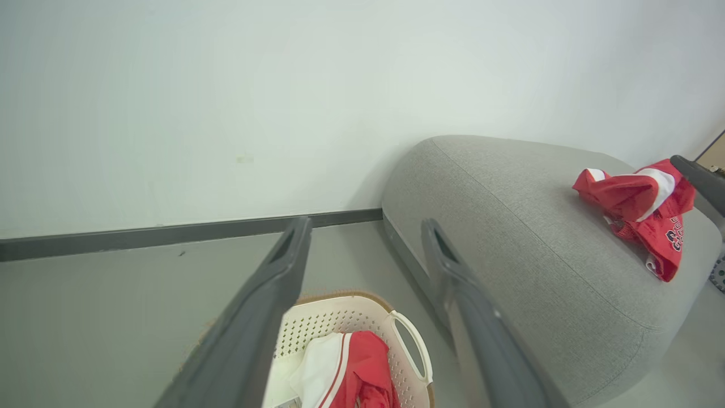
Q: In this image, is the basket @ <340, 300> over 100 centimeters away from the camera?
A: no
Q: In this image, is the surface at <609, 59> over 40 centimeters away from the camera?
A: yes
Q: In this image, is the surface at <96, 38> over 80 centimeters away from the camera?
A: no
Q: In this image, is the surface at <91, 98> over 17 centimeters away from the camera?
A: yes
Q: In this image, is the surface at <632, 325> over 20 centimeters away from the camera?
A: yes
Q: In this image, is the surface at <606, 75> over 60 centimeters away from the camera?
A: yes
